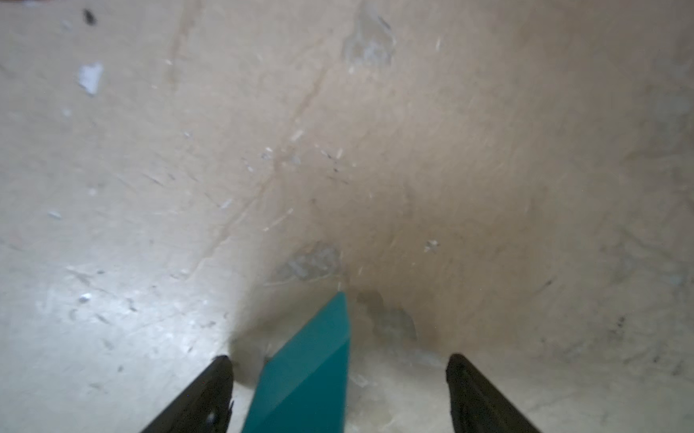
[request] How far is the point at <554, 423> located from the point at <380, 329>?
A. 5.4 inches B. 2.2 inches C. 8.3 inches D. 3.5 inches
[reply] D. 3.5 inches
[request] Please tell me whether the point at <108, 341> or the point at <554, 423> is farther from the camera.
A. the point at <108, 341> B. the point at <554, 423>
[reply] B. the point at <554, 423>
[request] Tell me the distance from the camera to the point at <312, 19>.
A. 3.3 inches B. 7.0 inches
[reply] A. 3.3 inches
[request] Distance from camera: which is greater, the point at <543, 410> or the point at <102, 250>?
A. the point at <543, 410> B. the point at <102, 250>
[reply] A. the point at <543, 410>
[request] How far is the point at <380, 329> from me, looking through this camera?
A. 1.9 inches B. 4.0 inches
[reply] B. 4.0 inches
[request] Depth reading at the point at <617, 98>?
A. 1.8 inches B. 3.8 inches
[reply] B. 3.8 inches
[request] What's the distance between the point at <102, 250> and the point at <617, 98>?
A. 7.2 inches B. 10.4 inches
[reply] A. 7.2 inches
